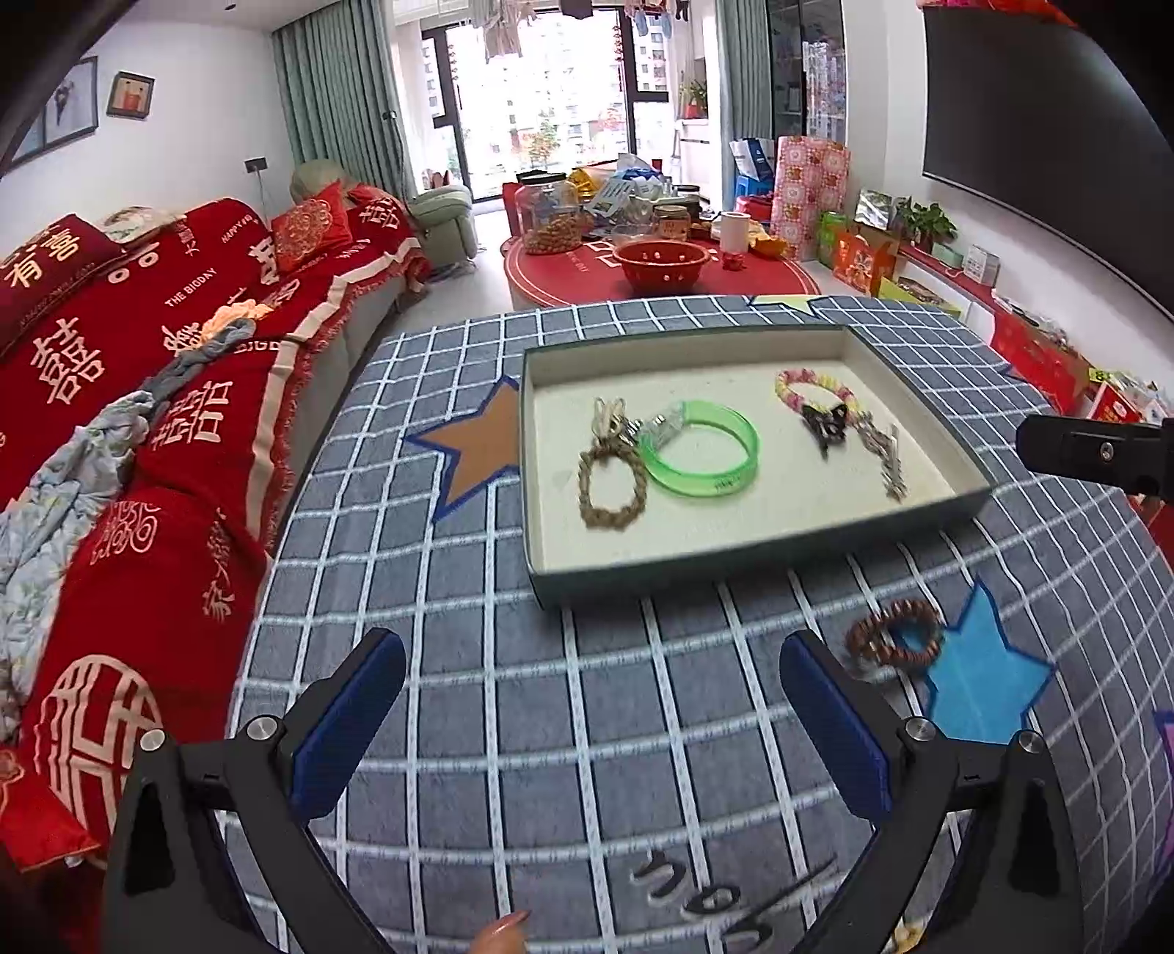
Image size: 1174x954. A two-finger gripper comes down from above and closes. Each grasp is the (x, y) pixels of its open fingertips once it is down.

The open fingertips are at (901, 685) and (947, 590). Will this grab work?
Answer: No

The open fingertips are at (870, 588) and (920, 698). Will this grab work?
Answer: Yes

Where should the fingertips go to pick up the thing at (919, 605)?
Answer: [[883, 590], [914, 692]]

